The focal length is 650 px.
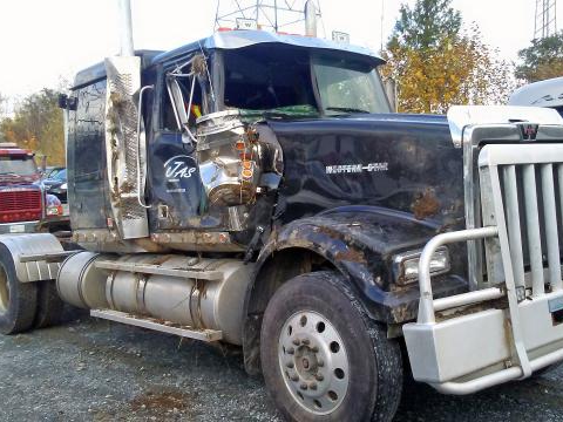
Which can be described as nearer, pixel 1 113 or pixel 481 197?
pixel 481 197

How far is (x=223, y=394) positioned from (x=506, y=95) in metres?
15.2

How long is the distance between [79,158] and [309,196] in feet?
10.3

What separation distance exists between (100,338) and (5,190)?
8106 millimetres

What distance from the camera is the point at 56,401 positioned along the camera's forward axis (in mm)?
4803

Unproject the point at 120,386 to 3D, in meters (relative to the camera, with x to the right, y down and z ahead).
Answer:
(-1.25, 1.36, 5.08)

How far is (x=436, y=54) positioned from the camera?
16.3m

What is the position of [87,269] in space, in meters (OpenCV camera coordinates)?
(-1.91, 0.57, 6.43)

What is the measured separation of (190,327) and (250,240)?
2.80 ft

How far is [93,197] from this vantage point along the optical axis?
6.39 meters

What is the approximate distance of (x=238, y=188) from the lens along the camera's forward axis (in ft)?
14.8

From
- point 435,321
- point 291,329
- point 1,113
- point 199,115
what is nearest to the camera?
point 435,321

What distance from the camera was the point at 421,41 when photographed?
27.3 m

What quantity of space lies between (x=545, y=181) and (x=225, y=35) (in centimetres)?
251

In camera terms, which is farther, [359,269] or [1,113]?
[1,113]

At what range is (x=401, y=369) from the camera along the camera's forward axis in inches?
137

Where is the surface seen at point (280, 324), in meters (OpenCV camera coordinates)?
(0.00, 0.69, 3.99)

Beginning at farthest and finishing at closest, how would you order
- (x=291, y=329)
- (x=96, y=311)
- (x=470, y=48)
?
(x=470, y=48) → (x=96, y=311) → (x=291, y=329)

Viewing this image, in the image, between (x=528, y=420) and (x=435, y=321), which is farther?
(x=528, y=420)

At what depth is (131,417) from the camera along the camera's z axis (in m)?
4.41

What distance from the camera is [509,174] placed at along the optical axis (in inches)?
138

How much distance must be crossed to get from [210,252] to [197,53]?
157cm

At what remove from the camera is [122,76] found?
5.59 meters
